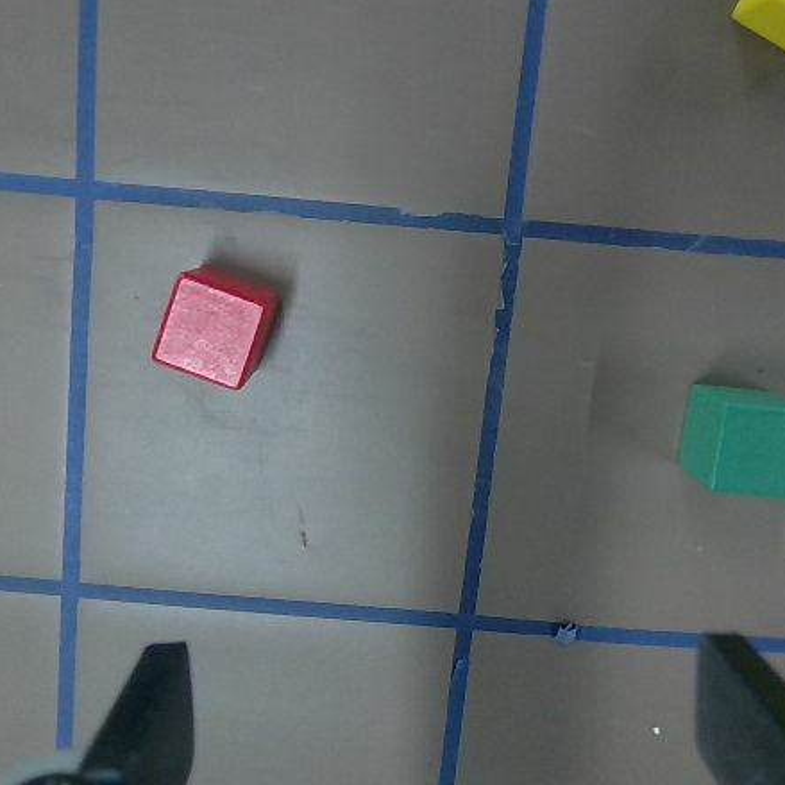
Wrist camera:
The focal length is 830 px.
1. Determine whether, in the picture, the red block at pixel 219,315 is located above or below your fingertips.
above
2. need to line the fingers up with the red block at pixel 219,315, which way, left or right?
left
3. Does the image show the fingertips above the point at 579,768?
yes
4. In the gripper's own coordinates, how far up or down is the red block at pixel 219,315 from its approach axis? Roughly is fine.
5 cm up
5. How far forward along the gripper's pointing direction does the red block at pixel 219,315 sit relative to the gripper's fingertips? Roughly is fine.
27 cm
